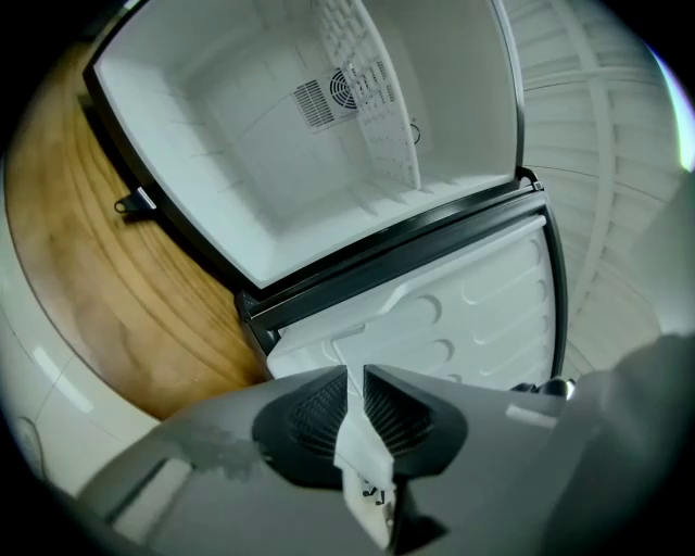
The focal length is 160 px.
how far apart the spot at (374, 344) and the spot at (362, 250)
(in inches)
approximately 4.5 in
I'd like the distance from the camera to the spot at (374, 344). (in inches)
approximately 7.3 in
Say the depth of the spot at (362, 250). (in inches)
approximately 7.9 in
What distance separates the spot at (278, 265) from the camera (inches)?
approximately 8.5 in
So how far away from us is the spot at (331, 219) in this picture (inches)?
approximately 9.1 in
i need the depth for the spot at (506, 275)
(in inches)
approximately 6.4 in
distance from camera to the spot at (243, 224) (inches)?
approximately 8.3 in
